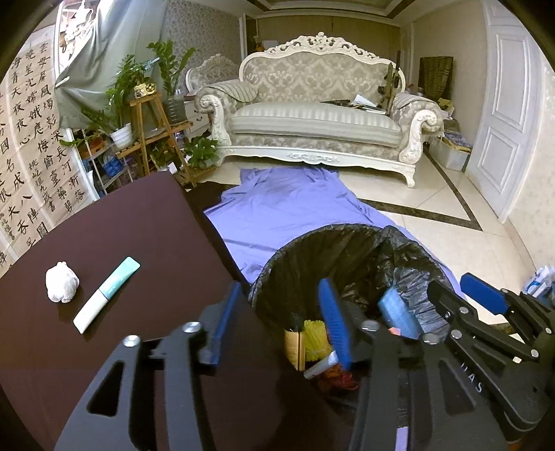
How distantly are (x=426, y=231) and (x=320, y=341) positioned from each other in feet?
3.783

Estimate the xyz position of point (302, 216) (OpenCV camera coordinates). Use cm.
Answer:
(12.3, -9.9, 117.5)

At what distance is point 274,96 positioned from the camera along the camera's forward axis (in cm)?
171.6

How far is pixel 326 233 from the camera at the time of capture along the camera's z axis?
30.4cm

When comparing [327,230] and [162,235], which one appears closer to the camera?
[162,235]

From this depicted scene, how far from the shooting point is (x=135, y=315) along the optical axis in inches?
5.42

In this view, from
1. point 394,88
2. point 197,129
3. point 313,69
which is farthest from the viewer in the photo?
point 197,129

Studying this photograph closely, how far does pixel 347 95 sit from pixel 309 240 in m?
1.884

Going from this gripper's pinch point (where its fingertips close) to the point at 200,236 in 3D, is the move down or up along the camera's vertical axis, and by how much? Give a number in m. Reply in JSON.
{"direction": "up", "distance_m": 0.033}

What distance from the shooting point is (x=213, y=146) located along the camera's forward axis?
1.449 m

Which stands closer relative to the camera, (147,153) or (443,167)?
(147,153)

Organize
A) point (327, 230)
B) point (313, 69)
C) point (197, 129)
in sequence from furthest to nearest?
1. point (197, 129)
2. point (313, 69)
3. point (327, 230)

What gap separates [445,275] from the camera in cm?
22.9

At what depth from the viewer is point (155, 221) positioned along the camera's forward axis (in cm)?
22.5

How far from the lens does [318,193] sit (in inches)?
52.31

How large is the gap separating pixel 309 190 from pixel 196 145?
0.913m

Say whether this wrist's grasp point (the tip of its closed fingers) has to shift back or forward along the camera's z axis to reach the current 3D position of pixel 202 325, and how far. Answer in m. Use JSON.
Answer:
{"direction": "back", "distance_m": 0.050}

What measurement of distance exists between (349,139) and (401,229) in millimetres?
696

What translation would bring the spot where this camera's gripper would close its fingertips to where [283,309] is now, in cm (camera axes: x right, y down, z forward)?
(0.4, 7.2, 16.0)

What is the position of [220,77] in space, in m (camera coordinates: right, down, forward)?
(-0.966, -2.505, 2.614)

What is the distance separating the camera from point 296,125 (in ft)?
4.330

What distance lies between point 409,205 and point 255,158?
127.3cm

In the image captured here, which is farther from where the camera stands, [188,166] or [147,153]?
[188,166]

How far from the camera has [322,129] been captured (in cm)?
130.1

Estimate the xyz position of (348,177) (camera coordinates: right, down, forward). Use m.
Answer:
(0.501, -0.427, 1.493)

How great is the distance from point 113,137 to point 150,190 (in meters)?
1.149

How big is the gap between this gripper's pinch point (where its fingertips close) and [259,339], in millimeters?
38
